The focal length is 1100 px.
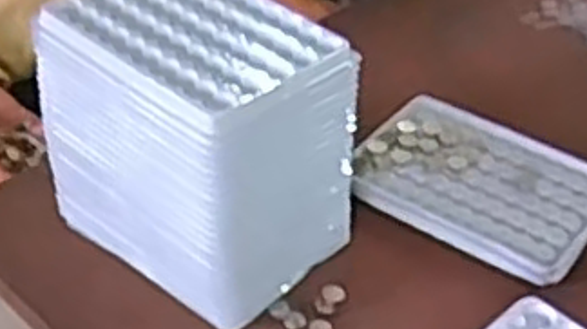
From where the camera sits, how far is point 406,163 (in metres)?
0.607

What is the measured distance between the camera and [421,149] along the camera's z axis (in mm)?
616

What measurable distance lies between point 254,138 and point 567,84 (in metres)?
0.298

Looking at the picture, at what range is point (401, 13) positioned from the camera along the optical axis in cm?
77.6

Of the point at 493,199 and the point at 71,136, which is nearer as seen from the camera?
the point at 71,136

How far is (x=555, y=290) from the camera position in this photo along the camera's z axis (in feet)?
1.842

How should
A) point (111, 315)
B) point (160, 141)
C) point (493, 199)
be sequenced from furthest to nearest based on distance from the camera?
point (493, 199)
point (111, 315)
point (160, 141)

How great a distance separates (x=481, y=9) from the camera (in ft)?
2.478

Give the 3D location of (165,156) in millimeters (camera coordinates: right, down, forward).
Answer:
(-55, -3, 475)

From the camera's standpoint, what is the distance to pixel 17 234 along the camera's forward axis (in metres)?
0.576

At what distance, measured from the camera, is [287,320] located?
53.5 centimetres

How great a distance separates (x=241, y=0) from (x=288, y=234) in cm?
11.3

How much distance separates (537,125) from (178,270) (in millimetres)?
267

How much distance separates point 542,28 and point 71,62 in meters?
0.374

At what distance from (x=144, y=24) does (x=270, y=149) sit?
0.087 m

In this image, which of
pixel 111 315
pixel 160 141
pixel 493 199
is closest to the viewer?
pixel 160 141

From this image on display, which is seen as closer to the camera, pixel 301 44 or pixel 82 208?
pixel 301 44

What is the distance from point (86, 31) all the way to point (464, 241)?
22.3cm

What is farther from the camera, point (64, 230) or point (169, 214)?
point (64, 230)

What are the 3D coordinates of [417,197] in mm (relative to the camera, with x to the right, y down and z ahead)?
(66, 18, 591)

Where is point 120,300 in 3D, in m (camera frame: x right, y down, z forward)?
(-0.085, 0.067, 0.539)

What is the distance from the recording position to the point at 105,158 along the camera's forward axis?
1.705ft

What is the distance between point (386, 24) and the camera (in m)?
0.775
